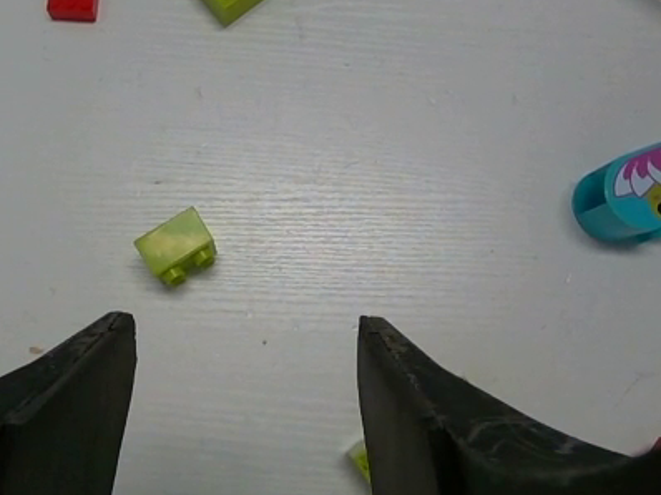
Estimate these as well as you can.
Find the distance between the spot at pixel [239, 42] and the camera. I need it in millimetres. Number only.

343

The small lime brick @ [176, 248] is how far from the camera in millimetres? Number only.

288

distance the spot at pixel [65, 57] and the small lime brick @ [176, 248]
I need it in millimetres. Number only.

128

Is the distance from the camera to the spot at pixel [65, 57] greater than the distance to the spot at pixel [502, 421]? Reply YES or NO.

YES.

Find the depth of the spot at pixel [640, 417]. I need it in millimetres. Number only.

335

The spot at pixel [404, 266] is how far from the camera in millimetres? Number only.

333

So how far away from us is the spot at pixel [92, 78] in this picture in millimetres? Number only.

329

